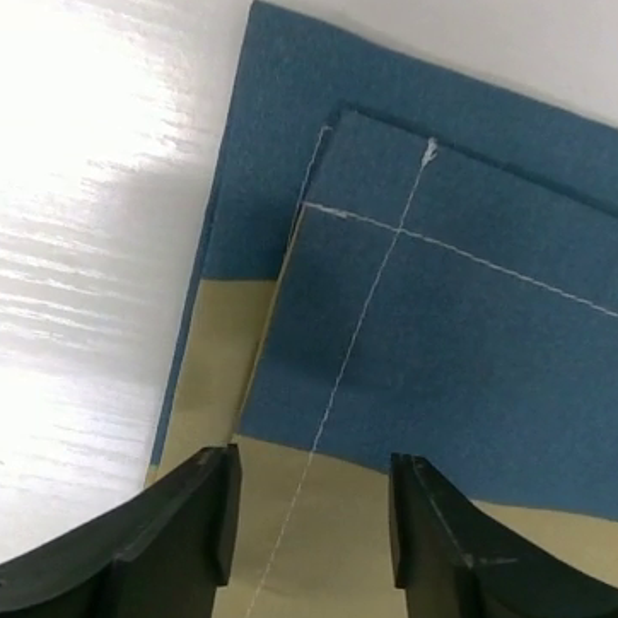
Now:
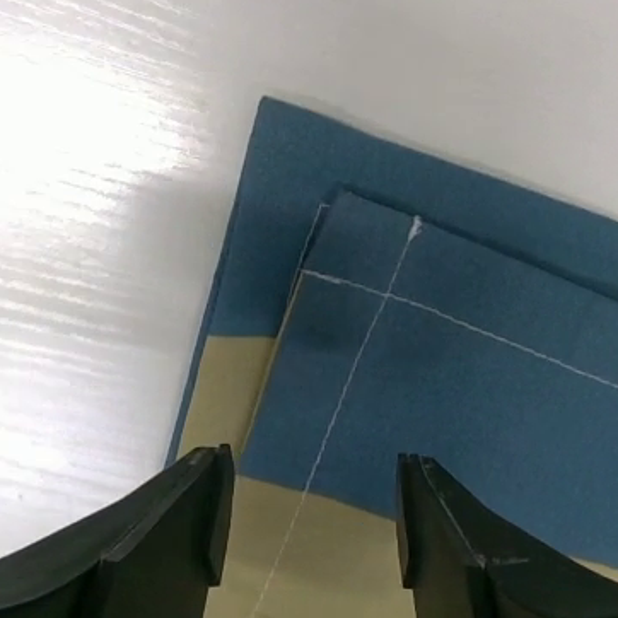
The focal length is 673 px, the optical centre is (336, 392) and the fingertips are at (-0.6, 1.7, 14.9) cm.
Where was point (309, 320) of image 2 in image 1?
[313, 260]
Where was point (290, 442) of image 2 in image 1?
[294, 396]
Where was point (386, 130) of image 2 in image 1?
[396, 39]
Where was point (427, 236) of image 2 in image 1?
[443, 162]
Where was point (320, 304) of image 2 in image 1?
[324, 242]
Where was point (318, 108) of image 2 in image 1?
[317, 13]
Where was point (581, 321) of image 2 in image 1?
[614, 257]
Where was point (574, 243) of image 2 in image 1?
[607, 168]
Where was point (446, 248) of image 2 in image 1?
[464, 175]
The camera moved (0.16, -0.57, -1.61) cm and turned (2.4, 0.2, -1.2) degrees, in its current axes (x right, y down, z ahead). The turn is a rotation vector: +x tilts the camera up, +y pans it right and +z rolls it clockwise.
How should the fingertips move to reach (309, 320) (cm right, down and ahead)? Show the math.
Same point in image 1: (313, 260)
Lens distortion: small
Corrected for the turn = (313, 260) rotated by (-2.4, -0.2, 1.2) degrees = (313, 289)
Disparity in y = 289 - 320 = -31 px
Pixels from centre = 289 - 392 = -103 px
Depth = (focal length * move down - pixels from centre * move ahead) / disparity = (673 * (-0.57) - (-103) * (-1.61)) / (-31) = (-383.61 - 165.83) / (-31) = -549.44 / (-31) = 17.7 cm
Right of the camera = (x - centre x) * depth / focal length = (309 - 336) * 17.7 / 673 = -0.7 cm
Down from the camera = (y - centre y) * depth / focal length = (320 - 392) * 17.7 / 673 = -1.9 cm
From the fingertips = (right, down, depth) - fingertips = (-0.7, -1.9, 17.7) - (-0.6, 1.7, 14.9) = (-0.1, -3.6, 2.8) cm
If I closed now, would that point be between the fingertips? no
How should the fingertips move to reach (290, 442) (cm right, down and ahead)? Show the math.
Same point in image 1: (294, 396)
Lens distortion: small
Corrected for the turn = (294, 396) rotated by (-2.4, -0.2, 1.2) degrees = (291, 423)
Disparity in y = 423 - 442 = -19 px
Pixels from centre = 423 - 392 = 31 px
Depth = (focal length * move down - pixels from centre * move ahead) / disparity = (673 * (-0.57) - 31 * (-1.61)) / (-19) = (-383.61 - (-49.91)) / (-19) = -333.7 / (-19) = 17.6 cm
Right of the camera = (x - centre x) * depth / focal length = (290 - 336) * 17.6 / 673 = -1.2 cm
Down from the camera = (y - centre y) * depth / focal length = (442 - 392) * 17.6 / 673 = 1.3 cm
From the fingertips = (right, down, depth) - fingertips = (-1.2, 1.3, 17.6) - (-0.6, 1.7, 14.9) = (-0.6, -0.4, 2.7) cm
If I closed now, would that point be between the fingertips? no
